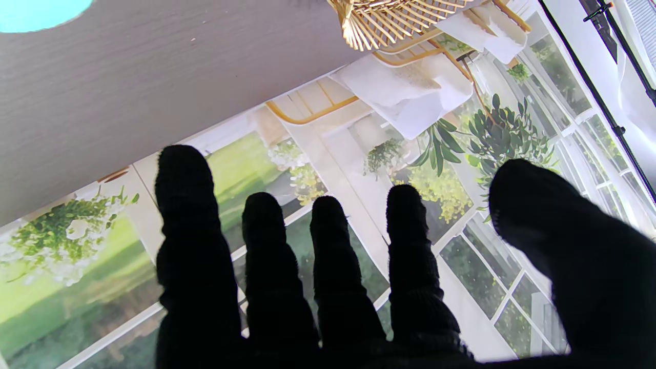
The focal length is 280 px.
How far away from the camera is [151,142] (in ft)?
1.407

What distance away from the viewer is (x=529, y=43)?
1096 millimetres

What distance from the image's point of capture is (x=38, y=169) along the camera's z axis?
323 mm

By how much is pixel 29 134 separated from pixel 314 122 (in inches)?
15.63

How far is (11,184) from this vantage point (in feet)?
1.040

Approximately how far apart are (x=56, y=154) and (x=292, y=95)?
37.1 cm

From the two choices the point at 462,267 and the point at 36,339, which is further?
the point at 462,267

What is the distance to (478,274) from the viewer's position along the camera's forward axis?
1.945ft

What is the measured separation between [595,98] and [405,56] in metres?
0.998

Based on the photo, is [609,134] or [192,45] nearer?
[192,45]

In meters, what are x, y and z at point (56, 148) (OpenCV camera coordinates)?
(-0.312, -0.038, 0.308)

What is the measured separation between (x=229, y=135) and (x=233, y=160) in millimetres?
49

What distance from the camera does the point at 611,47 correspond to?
1.463 m

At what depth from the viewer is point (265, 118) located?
54.1 centimetres

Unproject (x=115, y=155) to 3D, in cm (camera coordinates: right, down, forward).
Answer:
(-31.4, -3.8, 39.6)

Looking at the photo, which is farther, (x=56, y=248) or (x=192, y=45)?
(x=56, y=248)

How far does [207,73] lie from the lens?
1.136 ft

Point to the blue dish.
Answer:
[36,13]
